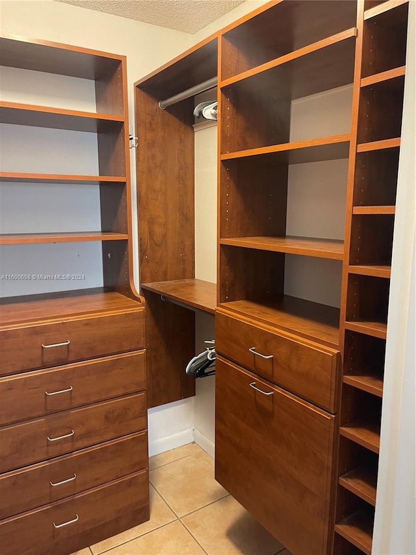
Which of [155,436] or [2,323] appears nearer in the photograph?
[2,323]

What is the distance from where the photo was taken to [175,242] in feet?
7.82

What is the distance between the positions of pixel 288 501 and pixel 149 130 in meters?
1.87

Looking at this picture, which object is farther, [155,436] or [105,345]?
[155,436]

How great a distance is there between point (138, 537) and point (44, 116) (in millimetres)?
1943

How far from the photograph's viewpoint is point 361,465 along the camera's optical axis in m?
1.31

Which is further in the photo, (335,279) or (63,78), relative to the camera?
(63,78)

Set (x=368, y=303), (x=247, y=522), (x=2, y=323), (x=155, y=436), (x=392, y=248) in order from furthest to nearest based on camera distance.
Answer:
(x=155, y=436)
(x=247, y=522)
(x=2, y=323)
(x=368, y=303)
(x=392, y=248)

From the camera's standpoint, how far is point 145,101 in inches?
86.5

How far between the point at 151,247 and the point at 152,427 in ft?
3.66

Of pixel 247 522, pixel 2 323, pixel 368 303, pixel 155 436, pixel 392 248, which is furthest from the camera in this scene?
pixel 155 436

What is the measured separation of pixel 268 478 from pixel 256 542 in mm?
628

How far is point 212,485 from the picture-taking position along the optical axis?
2271 mm

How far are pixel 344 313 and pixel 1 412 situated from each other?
131cm

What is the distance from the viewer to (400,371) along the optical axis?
40.1 inches

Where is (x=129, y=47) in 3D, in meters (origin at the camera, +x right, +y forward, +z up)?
(-0.42, 2.18, 1.22)

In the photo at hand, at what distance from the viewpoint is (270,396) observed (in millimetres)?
1421

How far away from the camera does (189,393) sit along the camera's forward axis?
259 cm

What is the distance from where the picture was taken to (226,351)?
162 cm

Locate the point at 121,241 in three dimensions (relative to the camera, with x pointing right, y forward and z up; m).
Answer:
(-0.42, 1.99, 0.18)

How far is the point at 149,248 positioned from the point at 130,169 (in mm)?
475

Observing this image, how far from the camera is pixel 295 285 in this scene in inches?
71.4

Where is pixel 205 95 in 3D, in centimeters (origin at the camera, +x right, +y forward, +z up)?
(-1, 223, 99)
